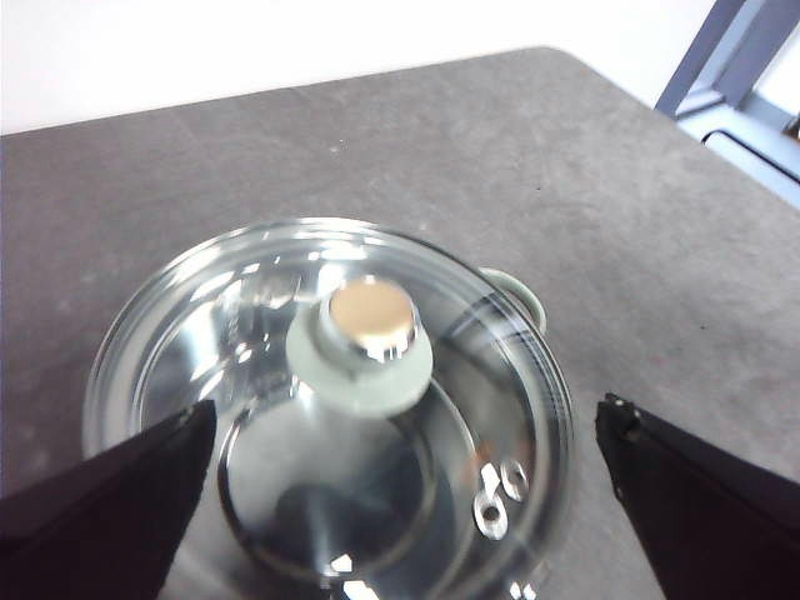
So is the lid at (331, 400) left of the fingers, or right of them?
Left.
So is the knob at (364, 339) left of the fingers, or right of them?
Left.
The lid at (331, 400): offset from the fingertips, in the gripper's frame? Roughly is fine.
Left: 3 centimetres, then down: 6 centimetres, then forward: 11 centimetres.
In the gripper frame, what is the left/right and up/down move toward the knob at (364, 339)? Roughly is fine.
Left: 2 centimetres, then down: 3 centimetres.
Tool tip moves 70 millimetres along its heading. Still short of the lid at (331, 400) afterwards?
Yes.
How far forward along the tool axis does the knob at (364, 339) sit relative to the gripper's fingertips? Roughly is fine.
11 centimetres.
